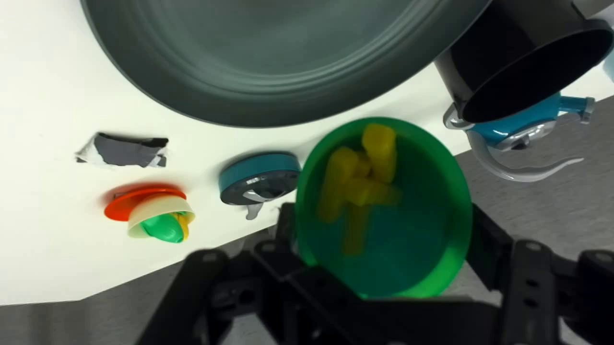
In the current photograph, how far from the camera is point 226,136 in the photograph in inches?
15.33

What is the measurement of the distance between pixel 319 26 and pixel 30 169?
0.299 m

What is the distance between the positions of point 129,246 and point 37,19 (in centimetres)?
50.2

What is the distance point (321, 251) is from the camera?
0.536 ft

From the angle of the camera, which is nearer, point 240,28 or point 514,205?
point 240,28

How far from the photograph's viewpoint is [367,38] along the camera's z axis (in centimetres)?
28.1

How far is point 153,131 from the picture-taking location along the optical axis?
338 mm

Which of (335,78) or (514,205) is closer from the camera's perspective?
(335,78)

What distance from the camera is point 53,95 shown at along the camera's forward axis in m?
0.259

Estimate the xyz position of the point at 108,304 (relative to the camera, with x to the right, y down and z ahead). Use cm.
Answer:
(-73.8, 48.6, 130.5)

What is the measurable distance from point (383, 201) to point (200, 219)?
0.492m

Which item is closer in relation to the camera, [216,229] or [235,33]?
[235,33]

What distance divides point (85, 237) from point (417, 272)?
538mm

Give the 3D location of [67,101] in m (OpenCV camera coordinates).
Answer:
(-0.184, -0.055, 0.269)

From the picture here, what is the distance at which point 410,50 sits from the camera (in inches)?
11.00

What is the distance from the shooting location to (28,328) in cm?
134.4

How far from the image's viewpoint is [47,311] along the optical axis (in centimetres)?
134.7
